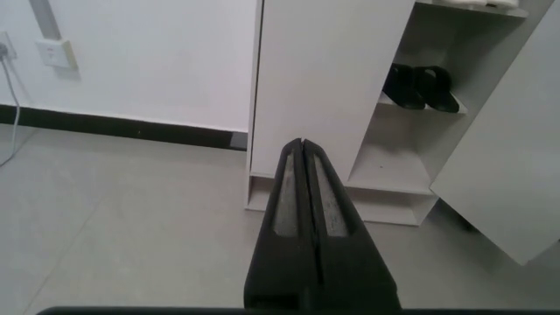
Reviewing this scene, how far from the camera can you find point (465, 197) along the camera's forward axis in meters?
0.612

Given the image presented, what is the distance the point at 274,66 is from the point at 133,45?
0.447 m

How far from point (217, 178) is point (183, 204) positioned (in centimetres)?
12.0

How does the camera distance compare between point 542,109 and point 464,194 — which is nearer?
point 542,109

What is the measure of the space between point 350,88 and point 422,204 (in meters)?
0.417

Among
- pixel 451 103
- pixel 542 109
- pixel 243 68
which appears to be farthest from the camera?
pixel 243 68

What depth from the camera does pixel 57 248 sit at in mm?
592

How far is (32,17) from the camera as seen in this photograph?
26.78 inches

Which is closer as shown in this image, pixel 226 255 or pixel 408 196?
pixel 226 255

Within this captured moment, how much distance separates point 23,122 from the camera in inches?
33.73

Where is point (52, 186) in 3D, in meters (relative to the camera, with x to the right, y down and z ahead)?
(-0.561, 0.063, 0.713)

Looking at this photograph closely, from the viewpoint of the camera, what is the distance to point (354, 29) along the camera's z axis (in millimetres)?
440

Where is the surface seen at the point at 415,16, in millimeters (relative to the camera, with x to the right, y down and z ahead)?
(317, -335, 661)

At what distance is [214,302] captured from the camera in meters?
0.553

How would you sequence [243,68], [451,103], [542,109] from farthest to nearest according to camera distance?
[243,68]
[451,103]
[542,109]

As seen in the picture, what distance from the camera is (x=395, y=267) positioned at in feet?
2.177

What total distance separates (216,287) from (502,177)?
592 millimetres

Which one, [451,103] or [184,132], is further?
[184,132]

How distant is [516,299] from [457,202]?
0.263 m

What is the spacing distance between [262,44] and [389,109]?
0.514 meters

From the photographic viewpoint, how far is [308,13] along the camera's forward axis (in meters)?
0.423

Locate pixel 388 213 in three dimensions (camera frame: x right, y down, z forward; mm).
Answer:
(297, 139, 771)

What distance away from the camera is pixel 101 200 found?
0.698 m
